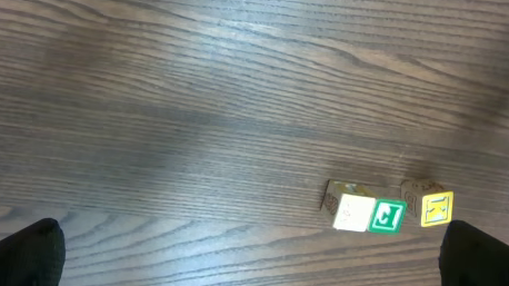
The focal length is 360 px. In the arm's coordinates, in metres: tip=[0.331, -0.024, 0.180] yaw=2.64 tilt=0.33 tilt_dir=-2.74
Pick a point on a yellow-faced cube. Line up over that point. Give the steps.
Yellow-faced cube: at (427, 197)
Going straight down, the gripper lands at: (195, 109)
Gap right in the picture ≈ 0.192 m
Gap up in the picture ≈ -0.077 m
Picture right, in the arm's axes = (cos(yaw), sin(yaw)) = (cos(2.64), sin(2.64)) = (-0.877, 0.481)
Picture up, in the arm's axes = (-sin(yaw), cos(yaw)) = (-0.481, -0.877)
Move = gap right × picture right + gap up × picture up = 0.192 × (-0.877, 0.481) + (-0.077) × (-0.481, -0.877) = (-0.131, 0.160) m
Goal = tip + move = (0.331, -0.024) + (-0.131, 0.160) = (0.200, 0.136) m
Length of the move = √((-0.131)² + 0.160²) = 0.207 m
Lined up before the move (within 0.02 m)? 0.207 ≥ 0.02, so no
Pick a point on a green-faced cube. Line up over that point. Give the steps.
Green-faced cube: at (390, 208)
Going straight down, the gripper lands at: (195, 109)
Gap right in the picture ≈ 0.156 m
Gap up in the picture ≈ -0.083 m
Picture right, in the arm's axes = (cos(yaw), sin(yaw)) = (cos(2.64), sin(2.64)) = (-0.877, 0.481)
Picture up, in the arm's axes = (-sin(yaw), cos(yaw)) = (-0.481, -0.877)
Move = gap right × picture right + gap up × picture up = 0.156 × (-0.877, 0.481) + (-0.083) × (-0.481, -0.877) = (-0.097, 0.148) m
Goal = tip + move = (0.331, -0.024) + (-0.097, 0.148) = (0.234, 0.124) m
Length of the move = √((-0.097)² + 0.148²) = 0.177 m
Lined up before the move (within 0.02 m)? 0.177 ≥ 0.02, so no
